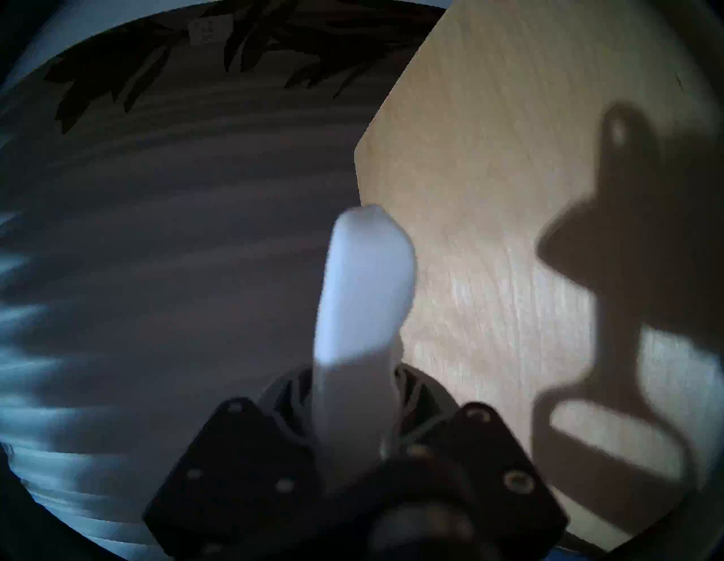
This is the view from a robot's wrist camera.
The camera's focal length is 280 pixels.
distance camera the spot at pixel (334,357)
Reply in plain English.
About 7.6 cm.
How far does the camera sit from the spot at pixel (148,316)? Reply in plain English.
It's 92.0 cm away.
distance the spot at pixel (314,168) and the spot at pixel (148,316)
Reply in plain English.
It's about 81.1 cm.
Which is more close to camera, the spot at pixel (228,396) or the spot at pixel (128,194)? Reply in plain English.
Going with the spot at pixel (128,194).
